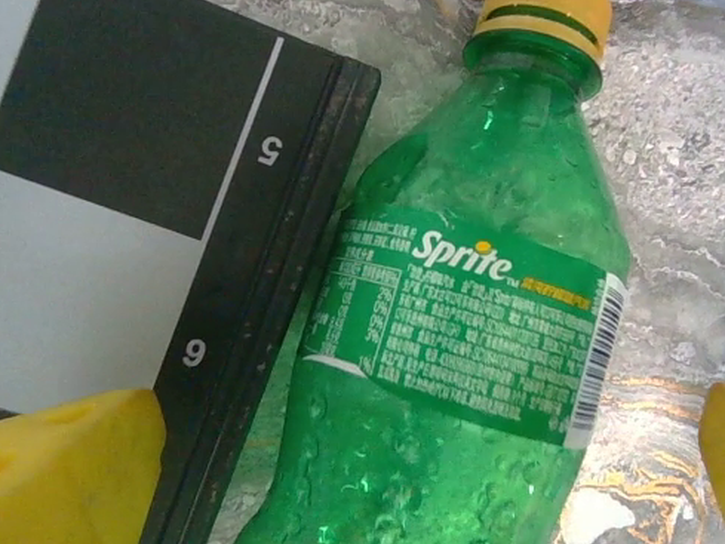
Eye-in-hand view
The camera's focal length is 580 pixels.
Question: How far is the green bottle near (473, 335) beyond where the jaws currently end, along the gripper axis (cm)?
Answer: 0.6cm

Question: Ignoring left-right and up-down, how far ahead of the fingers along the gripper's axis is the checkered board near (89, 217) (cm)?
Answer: 2.1cm

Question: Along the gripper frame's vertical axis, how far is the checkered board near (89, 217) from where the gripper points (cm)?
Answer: up: 2.5cm

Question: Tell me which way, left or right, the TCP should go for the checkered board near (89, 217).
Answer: left

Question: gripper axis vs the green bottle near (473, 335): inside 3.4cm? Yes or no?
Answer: yes

